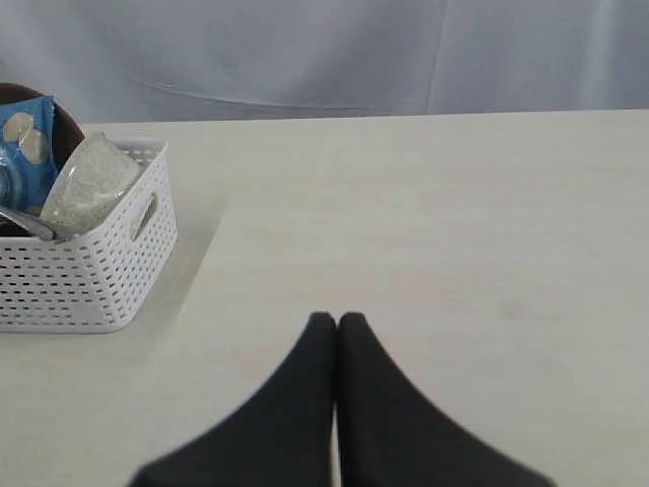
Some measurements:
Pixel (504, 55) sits 33.7 in from the camera.
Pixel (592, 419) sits 11.3 in from the camera.
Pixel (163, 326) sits 14.4 in from the camera.
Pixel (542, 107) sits 35.3 in from the camera.
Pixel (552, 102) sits 35.0 in from the camera.
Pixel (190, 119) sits 40.8 in from the camera.
